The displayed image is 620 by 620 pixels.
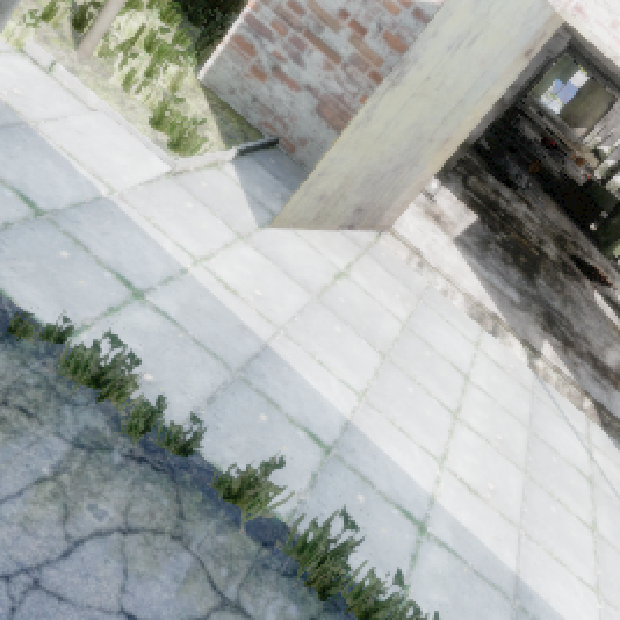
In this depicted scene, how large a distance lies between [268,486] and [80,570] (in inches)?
47.7

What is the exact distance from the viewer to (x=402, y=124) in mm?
8505

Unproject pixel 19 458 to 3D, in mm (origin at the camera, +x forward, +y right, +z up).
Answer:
(4724, -1546, -786)

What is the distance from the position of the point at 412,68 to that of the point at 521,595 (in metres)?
5.22

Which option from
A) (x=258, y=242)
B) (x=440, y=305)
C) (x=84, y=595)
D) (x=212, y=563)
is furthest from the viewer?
(x=440, y=305)

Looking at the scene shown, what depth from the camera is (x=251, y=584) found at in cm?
497

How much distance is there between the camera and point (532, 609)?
638 cm

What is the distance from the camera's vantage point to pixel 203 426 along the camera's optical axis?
5755mm

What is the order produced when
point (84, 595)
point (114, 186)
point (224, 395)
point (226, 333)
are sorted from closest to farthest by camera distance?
point (84, 595), point (224, 395), point (226, 333), point (114, 186)

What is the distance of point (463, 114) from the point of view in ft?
30.6

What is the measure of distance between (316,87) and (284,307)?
4.22m

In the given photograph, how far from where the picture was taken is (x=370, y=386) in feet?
24.6

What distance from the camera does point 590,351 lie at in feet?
41.3

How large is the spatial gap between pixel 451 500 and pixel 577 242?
566 inches

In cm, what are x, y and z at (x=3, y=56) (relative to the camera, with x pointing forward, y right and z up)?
(806, -299, 261)

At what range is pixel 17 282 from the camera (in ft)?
18.9

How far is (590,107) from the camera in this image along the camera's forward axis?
52269mm

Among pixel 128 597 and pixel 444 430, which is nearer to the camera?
pixel 128 597

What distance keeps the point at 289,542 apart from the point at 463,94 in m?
5.89

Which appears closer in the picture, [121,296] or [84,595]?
[84,595]

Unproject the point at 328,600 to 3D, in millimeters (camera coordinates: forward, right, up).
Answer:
(5120, 178, -1837)

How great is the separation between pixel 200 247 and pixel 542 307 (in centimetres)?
731

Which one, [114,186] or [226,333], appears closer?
[226,333]
